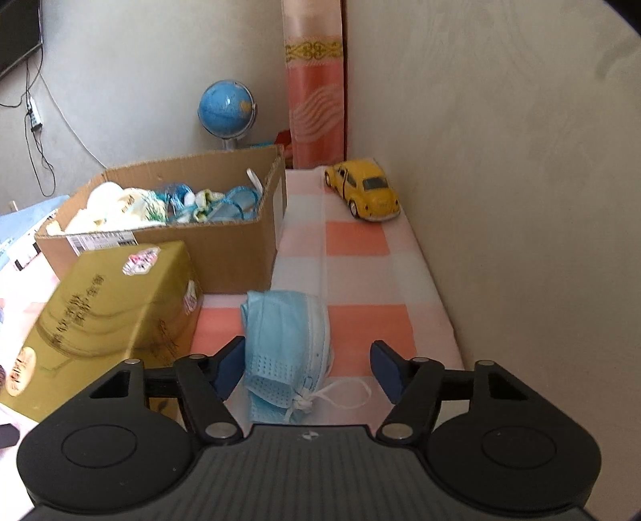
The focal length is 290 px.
Tell me the distance from the viewpoint to the folded blue face mask @ x=285, y=349. Answer in a sentence.

The depth at the folded blue face mask @ x=285, y=349 is 5.5 inches.

is the point at x=370, y=103 behind the yellow toy car @ x=364, y=192 depth-wise
Answer yes or no.

yes

dist the yellow toy car @ x=364, y=192 to the folded blue face mask @ x=285, y=349? Answer in a sentence.

The segment joining the yellow toy car @ x=364, y=192 and the folded blue face mask @ x=285, y=349 has a length of 7.5 inches.

The point at x=325, y=382 is how far from the camera? Answer in a sentence.

The point at x=325, y=382 has a depth from the camera of 6.4 inches.

Depth estimate for the point at x=123, y=170, please. Answer in a sentence.

The range from the camera to the point at x=123, y=170 is 11.1 inches.

Which is nearer to us in this shot, the point at x=396, y=149 or the point at x=420, y=319? Answer in a sentence.

Between the point at x=396, y=149 and the point at x=420, y=319, the lens is nearest to the point at x=420, y=319.

Is the point at x=354, y=43 nearer the camera than the point at x=269, y=102, or is it the reverse? Answer in a sentence.

Between the point at x=354, y=43 and the point at x=269, y=102, the lens is nearest to the point at x=354, y=43.

